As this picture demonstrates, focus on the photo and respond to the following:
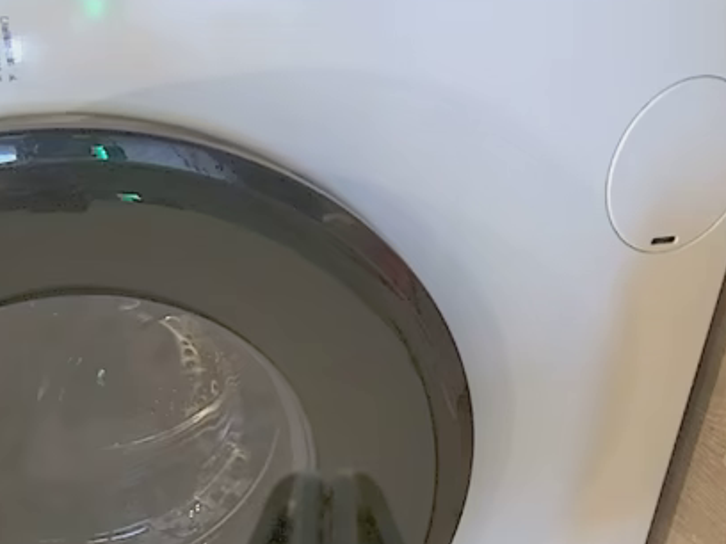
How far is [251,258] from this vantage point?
1.544ft

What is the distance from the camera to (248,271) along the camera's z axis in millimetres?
475

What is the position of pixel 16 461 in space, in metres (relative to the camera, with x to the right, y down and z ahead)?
(-0.221, 0.120, 0.540)

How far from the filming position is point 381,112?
0.500 metres

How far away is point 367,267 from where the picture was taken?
0.488 m

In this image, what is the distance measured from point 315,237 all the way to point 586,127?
18.8 centimetres

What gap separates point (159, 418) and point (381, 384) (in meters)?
0.149

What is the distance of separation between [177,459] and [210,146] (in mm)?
239

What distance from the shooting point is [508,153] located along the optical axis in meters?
0.535

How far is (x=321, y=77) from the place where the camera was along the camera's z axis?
482 millimetres

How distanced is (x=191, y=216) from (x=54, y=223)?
67 mm

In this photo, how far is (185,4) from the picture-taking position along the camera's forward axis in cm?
44.7

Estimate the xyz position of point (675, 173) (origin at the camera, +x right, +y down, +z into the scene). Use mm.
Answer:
(199, -62, 583)

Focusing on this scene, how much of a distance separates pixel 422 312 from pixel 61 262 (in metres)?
0.203

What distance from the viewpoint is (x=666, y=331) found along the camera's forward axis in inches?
25.06

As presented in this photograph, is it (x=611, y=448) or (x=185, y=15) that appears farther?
(x=611, y=448)

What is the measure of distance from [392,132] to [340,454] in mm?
206

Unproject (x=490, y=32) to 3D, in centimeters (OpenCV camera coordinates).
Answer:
(6.9, -13.1, 50.4)

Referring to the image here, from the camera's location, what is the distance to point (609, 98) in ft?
1.785
